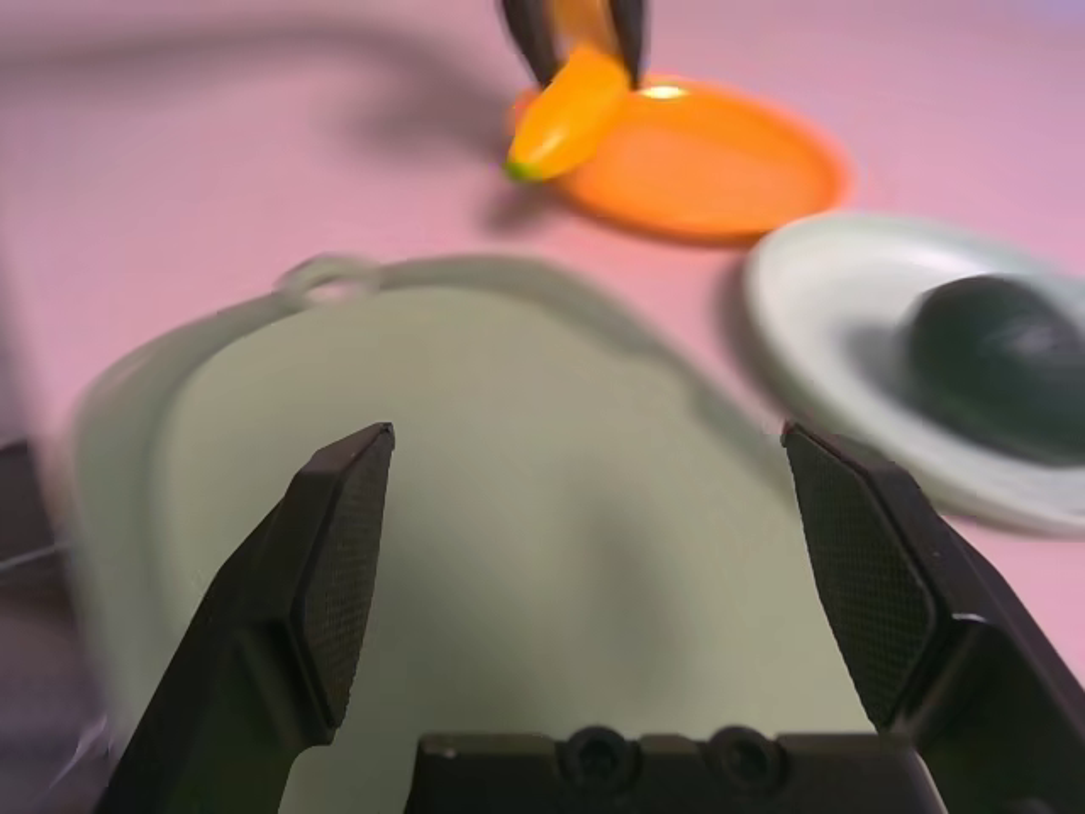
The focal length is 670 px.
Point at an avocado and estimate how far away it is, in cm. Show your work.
Location: (995, 356)
Opposite edges: (994, 277), (994, 446)
Size in the image = 446 - 277 = 169 px
Actual size: about 6.2 cm
Distance from the camera = focal length * actual size / size in the image = 670 * 6.2 / 169 = 24.6 cm
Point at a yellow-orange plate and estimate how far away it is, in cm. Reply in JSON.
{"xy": [702, 165], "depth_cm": 39.8}
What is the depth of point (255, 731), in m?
0.078
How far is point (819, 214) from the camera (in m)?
0.336
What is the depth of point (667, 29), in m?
0.568
